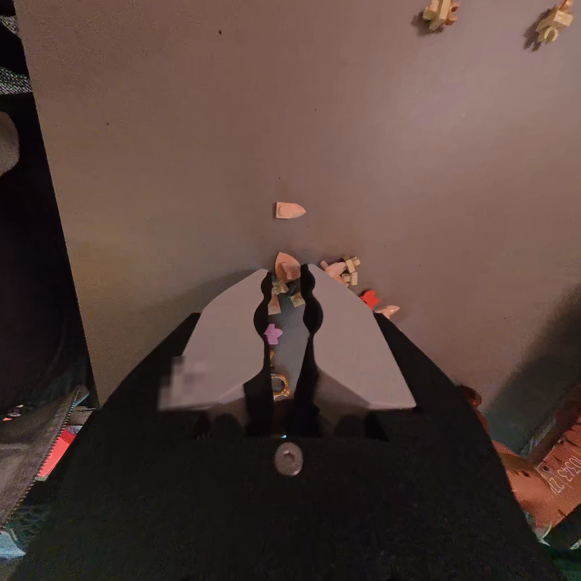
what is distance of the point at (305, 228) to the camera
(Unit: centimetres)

13.6cm.

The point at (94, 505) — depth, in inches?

1.8in.

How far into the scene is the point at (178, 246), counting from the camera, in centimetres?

13.5cm.

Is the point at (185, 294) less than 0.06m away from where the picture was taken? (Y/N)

N.

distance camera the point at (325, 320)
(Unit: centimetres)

9.0cm.

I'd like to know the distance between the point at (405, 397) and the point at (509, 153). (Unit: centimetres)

14.4cm.

